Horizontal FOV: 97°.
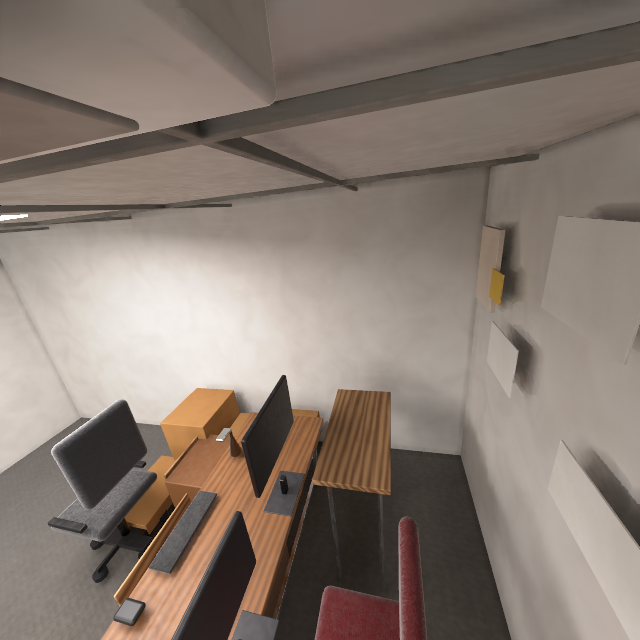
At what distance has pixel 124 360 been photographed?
3600 millimetres

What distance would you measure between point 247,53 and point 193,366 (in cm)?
358.4

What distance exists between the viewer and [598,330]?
821 millimetres

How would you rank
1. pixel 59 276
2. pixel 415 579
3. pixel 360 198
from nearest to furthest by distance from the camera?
pixel 415 579, pixel 360 198, pixel 59 276

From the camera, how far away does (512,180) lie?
5.374 feet

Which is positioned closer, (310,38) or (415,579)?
(310,38)

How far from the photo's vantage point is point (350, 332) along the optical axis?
2727mm

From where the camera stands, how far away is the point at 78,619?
6.652 feet

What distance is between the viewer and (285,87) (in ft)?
1.283

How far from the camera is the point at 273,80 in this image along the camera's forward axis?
21.8 cm

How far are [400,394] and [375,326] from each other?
31.05 inches

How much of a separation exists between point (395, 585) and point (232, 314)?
2.626 meters

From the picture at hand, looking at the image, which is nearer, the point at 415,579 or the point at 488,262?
the point at 415,579

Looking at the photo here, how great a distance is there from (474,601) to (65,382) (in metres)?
5.281

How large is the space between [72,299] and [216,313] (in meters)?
1.942

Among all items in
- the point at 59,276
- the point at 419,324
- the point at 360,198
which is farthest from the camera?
the point at 59,276

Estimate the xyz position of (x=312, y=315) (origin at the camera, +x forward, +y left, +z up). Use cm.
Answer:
(275.1, 7.3, 4.4)

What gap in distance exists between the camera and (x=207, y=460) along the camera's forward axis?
249.6 centimetres

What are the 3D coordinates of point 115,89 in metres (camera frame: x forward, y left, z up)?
(0.176, 0.128, 0.144)

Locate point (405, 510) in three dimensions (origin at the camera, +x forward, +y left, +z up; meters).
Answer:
(2.504, -0.762, -1.697)

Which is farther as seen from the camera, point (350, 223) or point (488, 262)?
point (350, 223)

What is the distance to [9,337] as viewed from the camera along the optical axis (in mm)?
3496

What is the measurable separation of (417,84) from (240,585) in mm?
1678
